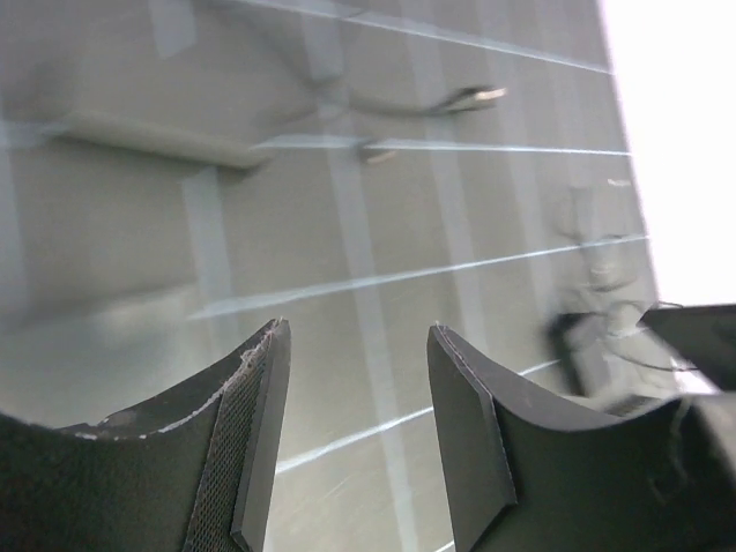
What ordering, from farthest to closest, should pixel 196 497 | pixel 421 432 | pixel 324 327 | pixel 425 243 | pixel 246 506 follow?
pixel 425 243 > pixel 421 432 > pixel 324 327 > pixel 246 506 > pixel 196 497

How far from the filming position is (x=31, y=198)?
238 millimetres

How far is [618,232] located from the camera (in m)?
0.55

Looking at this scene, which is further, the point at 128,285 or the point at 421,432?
the point at 421,432

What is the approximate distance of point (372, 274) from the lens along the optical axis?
34.8 cm

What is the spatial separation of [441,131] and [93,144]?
0.900 feet

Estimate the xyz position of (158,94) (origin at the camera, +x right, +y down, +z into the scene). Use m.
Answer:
(-0.113, -0.099, 0.244)

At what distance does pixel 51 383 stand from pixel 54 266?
6.2 cm

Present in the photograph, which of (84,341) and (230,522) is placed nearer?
(230,522)

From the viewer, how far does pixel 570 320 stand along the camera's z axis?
44.2 centimetres

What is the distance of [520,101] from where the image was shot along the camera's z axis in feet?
1.56

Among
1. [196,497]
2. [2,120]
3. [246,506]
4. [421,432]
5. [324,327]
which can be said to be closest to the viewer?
[196,497]

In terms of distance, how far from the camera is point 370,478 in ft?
1.07

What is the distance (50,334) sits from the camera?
0.23 m

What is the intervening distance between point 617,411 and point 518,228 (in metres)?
0.24

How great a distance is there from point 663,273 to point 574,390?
0.26m

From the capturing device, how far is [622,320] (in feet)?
1.72

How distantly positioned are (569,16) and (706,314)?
47.8cm

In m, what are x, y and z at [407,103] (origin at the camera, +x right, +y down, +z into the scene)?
(0.034, -0.148, 0.389)

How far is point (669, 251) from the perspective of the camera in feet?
2.00

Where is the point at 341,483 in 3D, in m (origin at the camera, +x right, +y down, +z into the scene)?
(-0.018, 0.144, 0.313)

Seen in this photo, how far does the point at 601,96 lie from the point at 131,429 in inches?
25.50

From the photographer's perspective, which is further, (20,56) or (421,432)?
(421,432)
